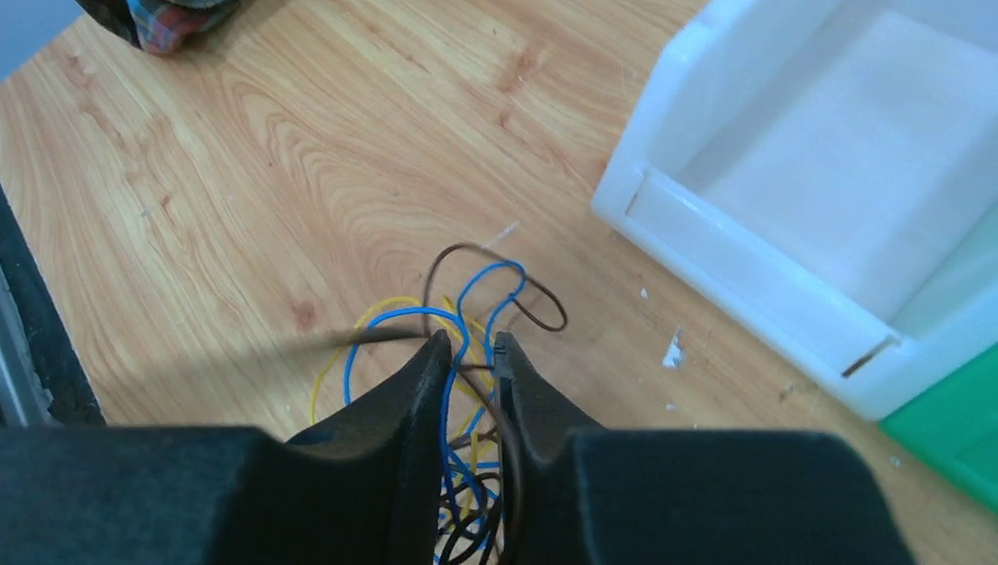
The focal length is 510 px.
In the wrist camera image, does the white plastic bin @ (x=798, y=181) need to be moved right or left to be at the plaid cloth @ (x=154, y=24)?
Left

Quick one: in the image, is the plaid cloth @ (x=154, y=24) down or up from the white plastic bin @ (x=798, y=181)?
Up

